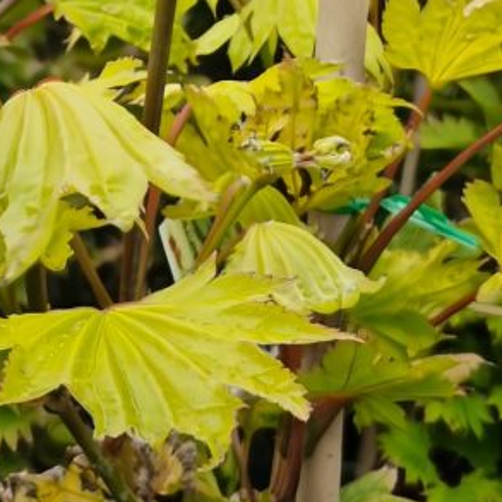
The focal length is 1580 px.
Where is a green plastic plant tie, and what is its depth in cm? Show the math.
Position in the image: (417, 218)
Edge pixels: (333, 209), (478, 240)
Span in pixels = √((478 - 333)² + (240 - 209)²) = 148 px
Real span ≈ 4.1 cm
Depth = focal length × real span / span in pixels = 1580 × 4.1 / 148 = 43.8 cm
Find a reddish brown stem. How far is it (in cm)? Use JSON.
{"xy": [437, 184], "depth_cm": 44.8}
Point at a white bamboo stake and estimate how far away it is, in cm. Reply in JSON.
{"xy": [348, 53], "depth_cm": 44.3}
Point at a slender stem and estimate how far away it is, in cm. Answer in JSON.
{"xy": [163, 50], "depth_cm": 41.4}
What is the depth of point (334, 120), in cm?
42.3
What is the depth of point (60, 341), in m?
0.375
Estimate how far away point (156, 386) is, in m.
0.368
